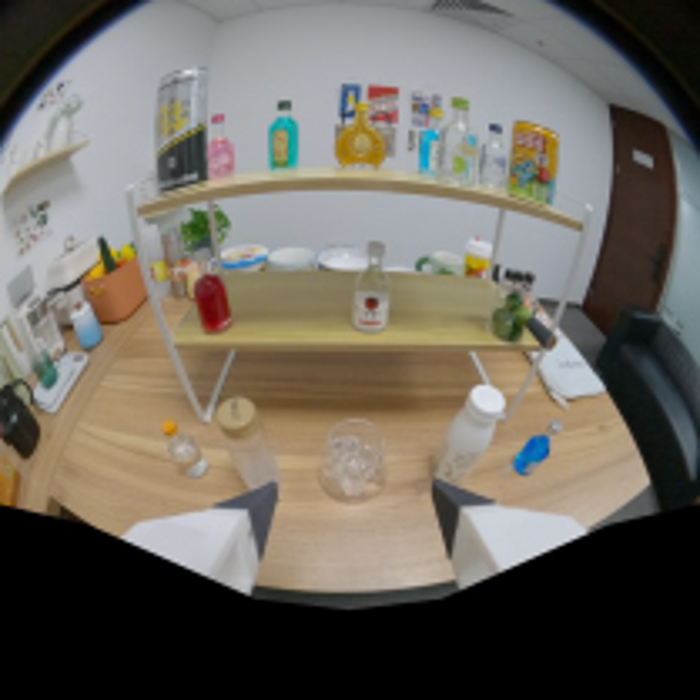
Would you say the point at [339, 172] or the wooden worktop near [393, 530] is farther from the camera? Reply in plain English. -> As for the point at [339, 172] and the wooden worktop near [393, 530], the farther away is the wooden worktop near [393, 530].
Give the depth of the point at [149, 547] relative to the camera. [inches] Reply in plain English. -> The distance from the camera to the point at [149, 547] is 2.1 inches.
please estimate depth for the point at [360, 537]
[inches] Reply in plain English. -> The camera is separated from the point at [360, 537] by 11.4 inches.
Range to the point at [450, 390], in inches? Reply in plain English. -> The estimated depth of the point at [450, 390] from the camera is 19.0 inches.
At what distance from the camera does the point at [145, 259] appear, in inches? Reply in plain English. -> The distance between the lens and the point at [145, 259] is 9.3 inches.
Which sits further from the lens, the point at [162, 236] or the point at [138, 252]? Reply in plain English. -> Of the point at [138, 252] and the point at [162, 236], the one with the larger depth is the point at [162, 236].
What's the spatial distance between the point at [138, 252] and the wooden worktop near [393, 530], in inches? Reply in plain English. -> Between the point at [138, 252] and the wooden worktop near [393, 530], the distance is 16.4 inches.
